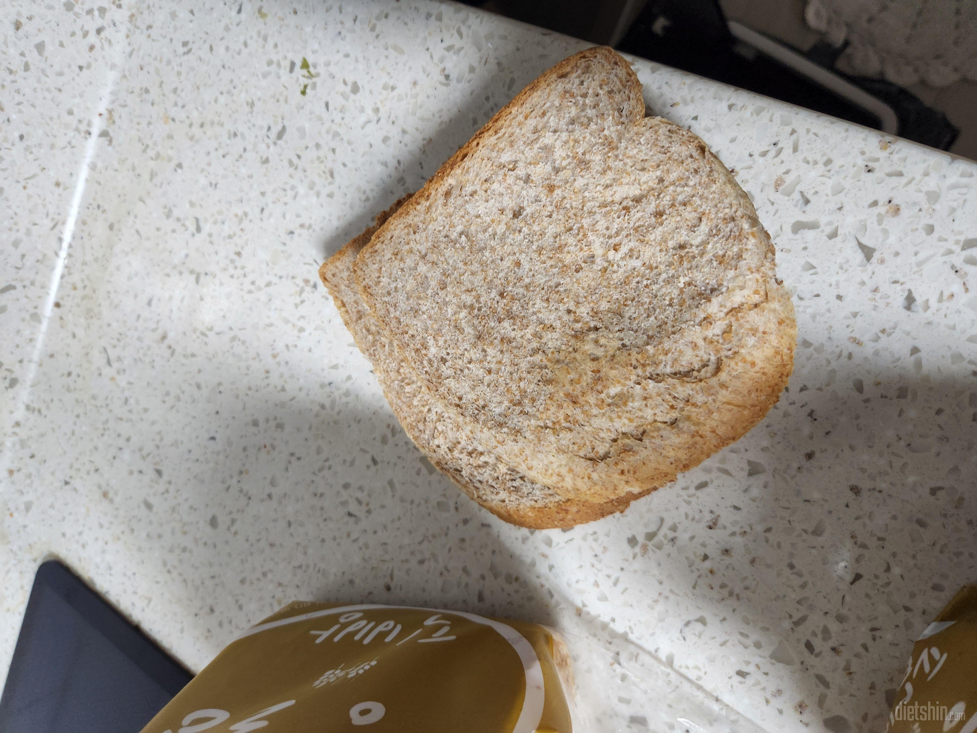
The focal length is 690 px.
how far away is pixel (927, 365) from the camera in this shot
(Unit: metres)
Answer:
Around 0.188 m.
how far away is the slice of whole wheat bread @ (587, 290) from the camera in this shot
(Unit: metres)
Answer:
Around 0.187 m.
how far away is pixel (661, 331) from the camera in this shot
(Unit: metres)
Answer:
Around 0.180 m.
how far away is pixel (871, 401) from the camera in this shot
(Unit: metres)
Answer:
Around 0.193 m.
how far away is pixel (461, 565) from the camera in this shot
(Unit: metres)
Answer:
Around 0.242 m.
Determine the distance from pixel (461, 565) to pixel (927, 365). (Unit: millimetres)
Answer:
Around 157 mm.
